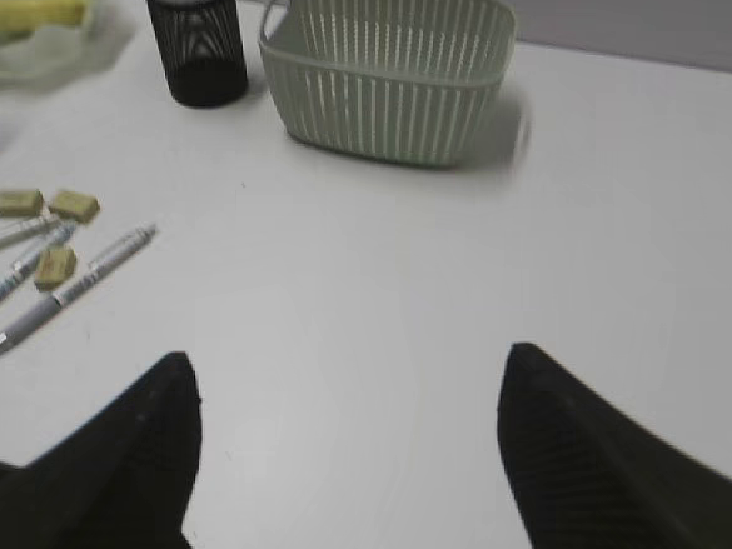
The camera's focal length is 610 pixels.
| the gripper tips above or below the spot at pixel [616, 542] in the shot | above |
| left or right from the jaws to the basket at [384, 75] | right |
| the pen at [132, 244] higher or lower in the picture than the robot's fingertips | higher |
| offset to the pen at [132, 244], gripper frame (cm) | left 16, down 10, forward 34 |
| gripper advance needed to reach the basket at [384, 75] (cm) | 38 |
